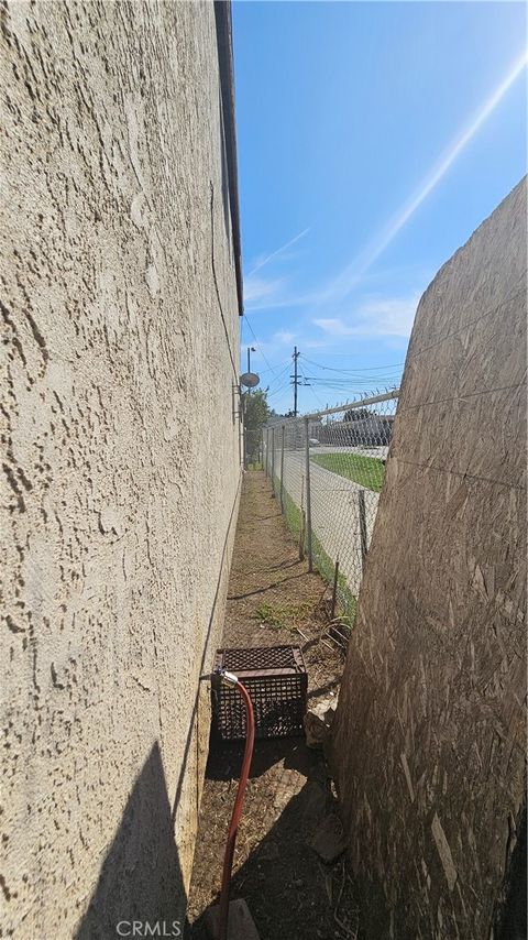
the fence post @ (308, 495) range from camera (metres): 3.87
depth to the black plastic crate (metres): 2.17
viewer distance to pixel (527, 457) (metres): 1.25
